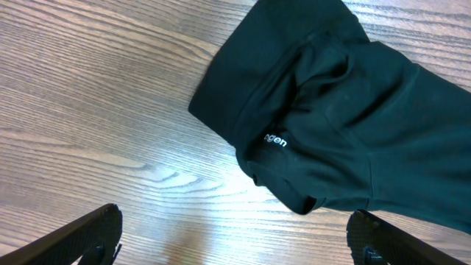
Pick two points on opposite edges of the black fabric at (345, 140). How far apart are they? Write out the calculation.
Physical size ~ 21.3 cm
Edge pixels: (295, 211), (405, 57)
Size in the image = sqrt((405 - 295)**2 + (211 - 57)**2) = 189 px
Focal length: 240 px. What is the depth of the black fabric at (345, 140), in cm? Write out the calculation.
Distance = focal length * physical size / size in the image = 240 * 21.3 / 189 = 27.0 cm
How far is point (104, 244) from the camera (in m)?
0.084
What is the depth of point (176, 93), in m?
0.270
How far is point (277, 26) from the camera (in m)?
0.244
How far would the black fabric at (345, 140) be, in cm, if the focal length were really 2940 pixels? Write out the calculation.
Distance = focal length * physical size / size in the image = 2940 * 21.3 / 189 = 331.3 cm
